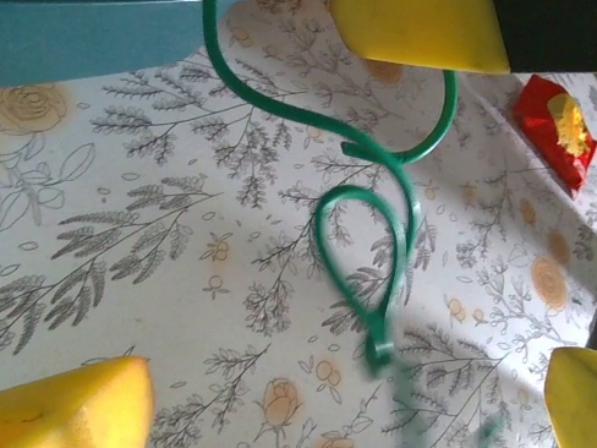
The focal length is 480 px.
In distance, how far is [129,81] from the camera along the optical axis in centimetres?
22.5

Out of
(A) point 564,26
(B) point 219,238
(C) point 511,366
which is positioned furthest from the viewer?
(C) point 511,366

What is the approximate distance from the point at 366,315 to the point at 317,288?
0.101ft

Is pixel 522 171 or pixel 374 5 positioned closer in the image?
pixel 374 5

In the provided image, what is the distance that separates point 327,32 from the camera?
1.018ft

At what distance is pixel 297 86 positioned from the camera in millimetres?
278

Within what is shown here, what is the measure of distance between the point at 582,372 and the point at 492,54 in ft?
0.19

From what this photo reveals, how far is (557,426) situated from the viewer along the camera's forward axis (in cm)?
8.8

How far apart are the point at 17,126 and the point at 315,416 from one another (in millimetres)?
170

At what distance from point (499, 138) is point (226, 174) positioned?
0.24m

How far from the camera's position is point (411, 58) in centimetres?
9.7

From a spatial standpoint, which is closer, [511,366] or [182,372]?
[182,372]

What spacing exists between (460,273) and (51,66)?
0.781 ft

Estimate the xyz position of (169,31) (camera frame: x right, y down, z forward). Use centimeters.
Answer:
(-5.2, -7.8, 19.3)

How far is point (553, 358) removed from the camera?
89mm

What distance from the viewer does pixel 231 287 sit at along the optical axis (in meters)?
0.21

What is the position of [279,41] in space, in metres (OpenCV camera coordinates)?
(-0.011, -0.110, 0.284)

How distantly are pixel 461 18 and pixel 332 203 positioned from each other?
0.579ft

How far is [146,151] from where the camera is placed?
21.7 cm

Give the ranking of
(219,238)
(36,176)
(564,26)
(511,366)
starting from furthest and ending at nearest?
(511,366) > (219,238) > (36,176) > (564,26)

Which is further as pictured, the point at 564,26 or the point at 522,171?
the point at 522,171

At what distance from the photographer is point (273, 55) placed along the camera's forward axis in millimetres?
277

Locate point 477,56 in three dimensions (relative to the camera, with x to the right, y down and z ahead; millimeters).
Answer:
(34, -32, 87)
